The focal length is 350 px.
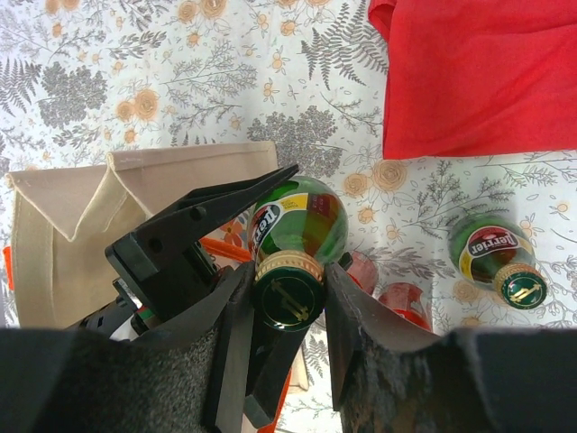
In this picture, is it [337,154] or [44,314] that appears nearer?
[44,314]

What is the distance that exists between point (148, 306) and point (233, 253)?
0.119m

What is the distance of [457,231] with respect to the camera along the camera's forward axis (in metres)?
0.347

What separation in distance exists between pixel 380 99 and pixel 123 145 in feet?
1.286

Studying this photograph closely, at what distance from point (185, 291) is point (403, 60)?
33.2 centimetres

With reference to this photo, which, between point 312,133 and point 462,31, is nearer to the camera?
point 462,31

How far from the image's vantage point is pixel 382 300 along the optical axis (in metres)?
0.372

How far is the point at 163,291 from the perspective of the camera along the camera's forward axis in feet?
0.553

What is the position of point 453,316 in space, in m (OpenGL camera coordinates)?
(0.189, -0.112, -0.412)

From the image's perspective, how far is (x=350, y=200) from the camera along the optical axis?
0.437 metres

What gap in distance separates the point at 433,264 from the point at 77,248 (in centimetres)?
37.7

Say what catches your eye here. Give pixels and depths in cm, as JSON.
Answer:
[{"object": "canvas bag", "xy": [81, 234], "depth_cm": 25.7}]

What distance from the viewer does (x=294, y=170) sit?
0.225m

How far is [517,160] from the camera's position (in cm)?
37.2

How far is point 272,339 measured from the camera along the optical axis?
0.666 ft

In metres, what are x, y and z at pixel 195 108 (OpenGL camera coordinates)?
(-0.136, 0.157, -0.496)

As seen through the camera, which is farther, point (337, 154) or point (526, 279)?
point (337, 154)

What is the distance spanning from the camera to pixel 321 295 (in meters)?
0.133
